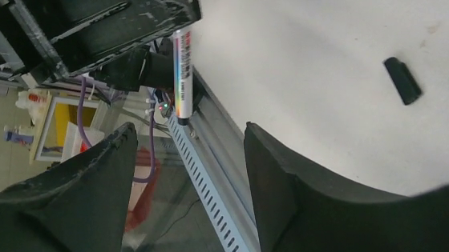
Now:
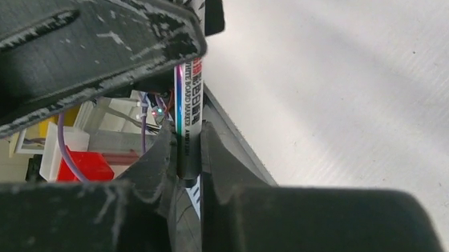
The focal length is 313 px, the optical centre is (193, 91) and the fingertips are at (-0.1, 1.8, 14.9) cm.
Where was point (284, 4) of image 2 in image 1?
[265, 6]
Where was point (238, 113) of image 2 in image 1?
[228, 99]
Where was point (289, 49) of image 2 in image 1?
[268, 41]
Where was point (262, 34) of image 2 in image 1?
[248, 31]
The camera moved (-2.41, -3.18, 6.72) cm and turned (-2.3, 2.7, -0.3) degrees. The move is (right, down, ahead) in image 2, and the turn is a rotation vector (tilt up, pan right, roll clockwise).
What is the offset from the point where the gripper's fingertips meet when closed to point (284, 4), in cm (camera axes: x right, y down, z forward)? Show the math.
In image 1: (265, 6)
Lens distortion: small
Corrected for the turn = (265, 6) rotated by (2.3, -2.7, 0.3) degrees = (251, -6)
Disparity in x = 251 - 284 = -33 px
Pixels from centre = 251 - 193 = 58 px
Depth = (focal length * move right - pixels from centre * move ahead) / disparity = (313 * (-2.41) - 58 * 6.72) / (-33) = (-754.33 - 389.76) / (-33) = -1144.09 / (-33) = 34.7 cm
Right of the camera = (x - centre x) * depth / focal length = (284 - 193) * 34.7 / 313 = 10.1 cm
Down from the camera = (y - centre y) * depth / focal length = (4 - 91) * 34.7 / 313 = -9.6 cm
Offset = (right, down, depth) - fingertips = (10.1, -9.6, 34.7) - (-0.1, 1.8, 14.9) = (10.2, -11.4, 19.8) cm
Would the fingertips close on that exact spot? no
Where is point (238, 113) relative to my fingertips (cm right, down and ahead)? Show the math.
In image 1: (228, 99)
Lens distortion: small
Corrected for the turn = (228, 99) rotated by (2.3, -2.7, 0.3) degrees = (213, 87)
Disparity in y = 87 - 113 = -26 px
Pixels from centre = 87 - 91 = -4 px
Depth = (focal length * move down - pixels from centre * move ahead) / disparity = (313 * (-3.18) - (-4) * 6.72) / (-26) = (-995.34 - (-26.88)) / (-26) = -968.46 / (-26) = 37.2 cm
Right of the camera = (x - centre x) * depth / focal length = (238 - 193) * 37.2 / 313 = 5.3 cm
Down from the camera = (y - centre y) * depth / focal length = (113 - 91) * 37.2 / 313 = 2.6 cm
Offset = (right, down, depth) - fingertips = (5.3, 2.6, 37.2) - (-0.1, 1.8, 14.9) = (5.4, 0.8, 22.3) cm
Would the fingertips close on that exact spot? no
